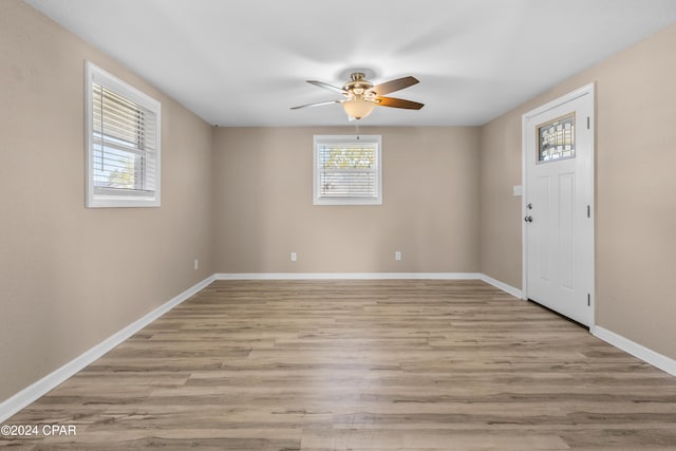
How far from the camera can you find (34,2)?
6.30ft

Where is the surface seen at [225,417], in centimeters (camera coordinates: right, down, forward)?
(-60, 103, 175)

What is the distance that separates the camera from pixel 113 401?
1887 millimetres

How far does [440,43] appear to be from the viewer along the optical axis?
8.09ft

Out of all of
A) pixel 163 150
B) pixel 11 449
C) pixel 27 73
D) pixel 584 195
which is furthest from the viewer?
pixel 163 150

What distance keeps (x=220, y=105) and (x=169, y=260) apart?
193cm

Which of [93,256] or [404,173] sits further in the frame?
[404,173]

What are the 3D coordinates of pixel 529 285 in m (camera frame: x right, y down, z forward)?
(2.30, 0.72, 3.91)

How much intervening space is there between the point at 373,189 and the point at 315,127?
4.36 feet

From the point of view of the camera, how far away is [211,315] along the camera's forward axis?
346 cm

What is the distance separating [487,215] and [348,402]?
3.90 meters

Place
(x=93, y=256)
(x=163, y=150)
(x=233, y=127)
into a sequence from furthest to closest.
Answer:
(x=233, y=127) → (x=163, y=150) → (x=93, y=256)

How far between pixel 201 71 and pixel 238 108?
1.12 m

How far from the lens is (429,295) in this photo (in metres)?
4.21

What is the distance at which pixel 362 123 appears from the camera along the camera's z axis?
4.86 m

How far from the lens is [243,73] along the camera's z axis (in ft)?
9.87

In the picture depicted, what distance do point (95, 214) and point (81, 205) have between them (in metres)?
0.16

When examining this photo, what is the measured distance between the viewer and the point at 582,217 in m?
3.01

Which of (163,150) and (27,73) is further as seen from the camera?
(163,150)

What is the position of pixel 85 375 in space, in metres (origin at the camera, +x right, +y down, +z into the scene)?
(-1.70, 1.01, 2.19)

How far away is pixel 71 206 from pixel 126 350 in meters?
1.18

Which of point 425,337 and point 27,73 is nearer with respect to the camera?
point 27,73

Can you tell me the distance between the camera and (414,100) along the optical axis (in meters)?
3.85
